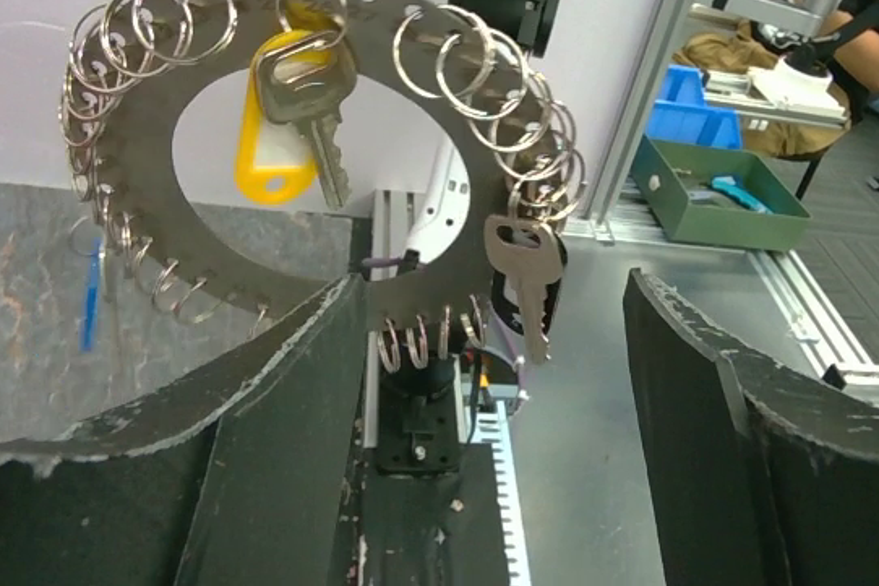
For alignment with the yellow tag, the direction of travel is left.
